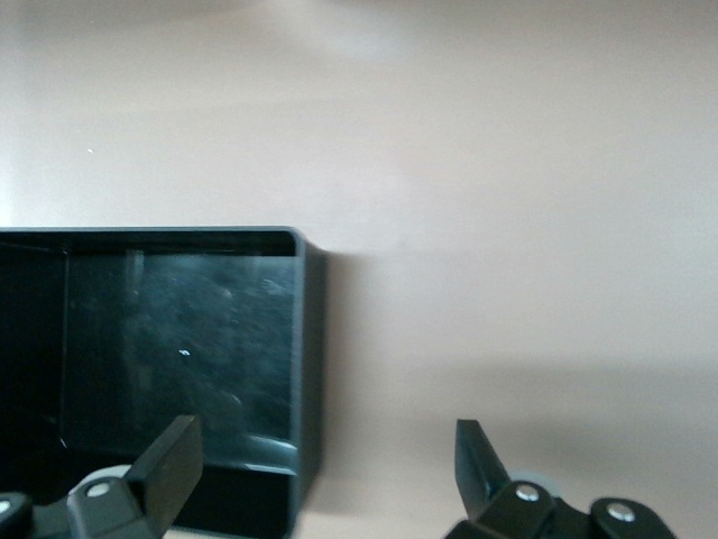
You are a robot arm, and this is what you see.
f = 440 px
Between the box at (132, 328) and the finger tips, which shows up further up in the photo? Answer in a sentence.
In the photo, the box at (132, 328) appears further up.
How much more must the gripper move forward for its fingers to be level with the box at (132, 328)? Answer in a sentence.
Looking down the gripper's axis, the fingertips are behind the box at (132, 328) by 29.3cm.
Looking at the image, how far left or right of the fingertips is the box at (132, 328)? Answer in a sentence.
The lateral move that lines the hand up with the box at (132, 328) is 22.9cm to the left.
